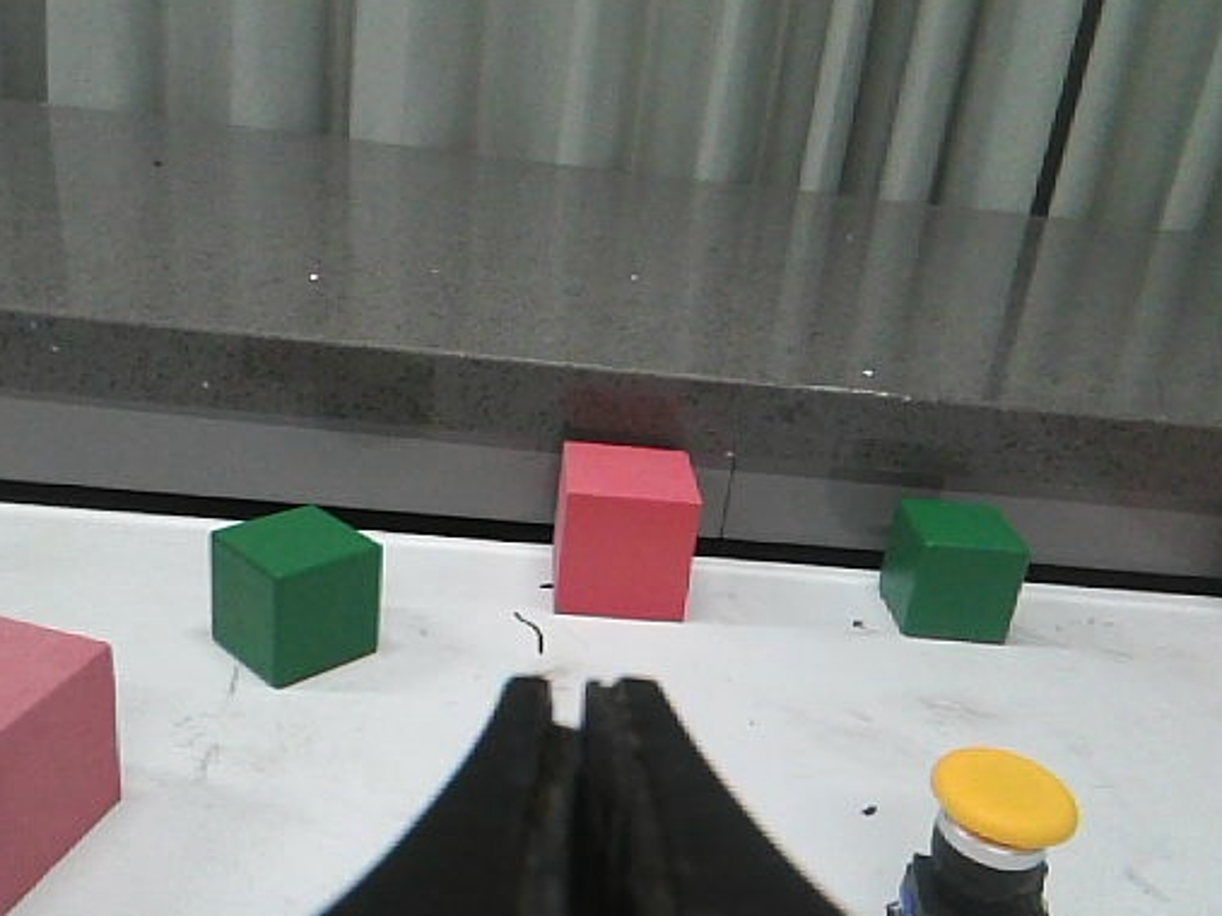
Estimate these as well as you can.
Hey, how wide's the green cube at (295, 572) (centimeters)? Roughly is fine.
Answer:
7 cm
